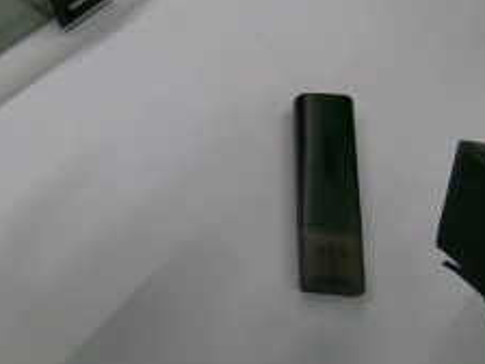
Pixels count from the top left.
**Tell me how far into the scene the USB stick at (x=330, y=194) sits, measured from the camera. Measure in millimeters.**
131

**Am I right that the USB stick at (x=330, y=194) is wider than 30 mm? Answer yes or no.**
No

